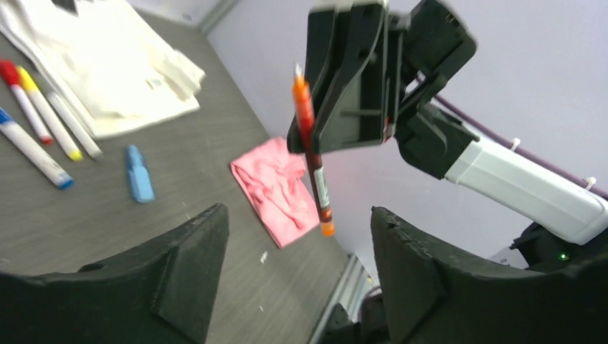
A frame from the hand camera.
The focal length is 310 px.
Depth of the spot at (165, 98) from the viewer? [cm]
52.3
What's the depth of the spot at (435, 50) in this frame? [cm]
28.2
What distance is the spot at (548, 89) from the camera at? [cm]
60.2
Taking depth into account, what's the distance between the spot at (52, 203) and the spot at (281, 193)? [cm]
40.2
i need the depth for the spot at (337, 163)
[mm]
790
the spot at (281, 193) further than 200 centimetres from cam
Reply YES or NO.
NO.
